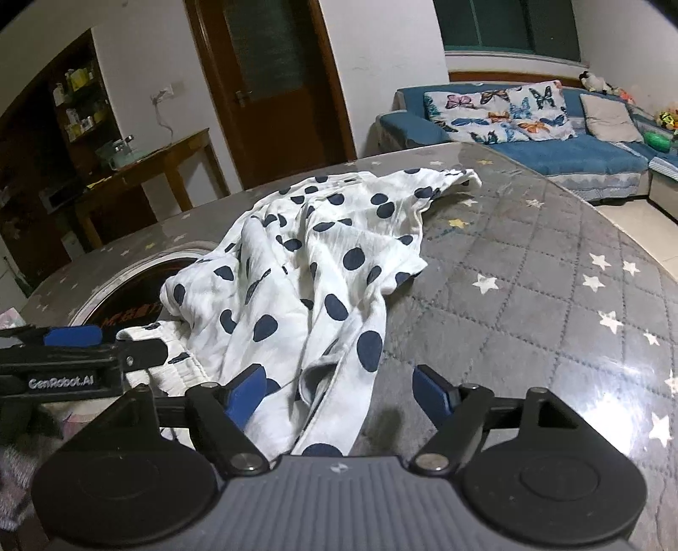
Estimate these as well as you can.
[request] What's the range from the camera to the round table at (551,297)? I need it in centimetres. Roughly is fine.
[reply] Roughly 21 centimetres from the viewpoint.
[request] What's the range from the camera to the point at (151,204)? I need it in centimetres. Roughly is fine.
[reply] Roughly 215 centimetres from the viewpoint.
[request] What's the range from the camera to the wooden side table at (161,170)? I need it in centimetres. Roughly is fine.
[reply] Roughly 133 centimetres from the viewpoint.
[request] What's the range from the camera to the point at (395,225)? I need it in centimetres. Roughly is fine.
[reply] Roughly 33 centimetres from the viewpoint.
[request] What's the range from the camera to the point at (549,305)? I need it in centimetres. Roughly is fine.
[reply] Roughly 20 centimetres from the viewpoint.
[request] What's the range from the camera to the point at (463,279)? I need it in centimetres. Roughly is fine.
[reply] Roughly 25 centimetres from the viewpoint.
